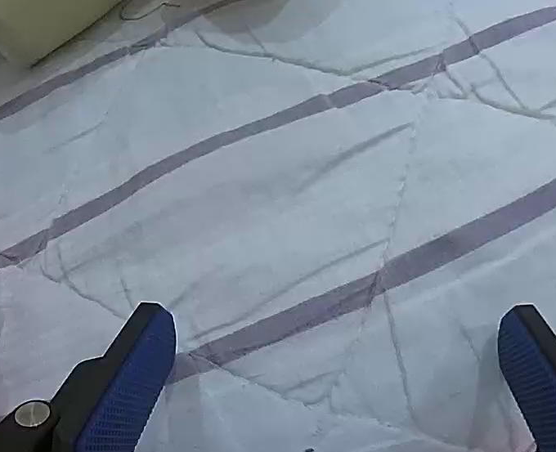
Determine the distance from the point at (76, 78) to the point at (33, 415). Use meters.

0.145

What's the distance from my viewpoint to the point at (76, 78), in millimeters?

185

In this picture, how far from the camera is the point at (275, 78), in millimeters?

161

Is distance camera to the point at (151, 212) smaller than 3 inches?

no

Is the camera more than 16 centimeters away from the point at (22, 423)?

no

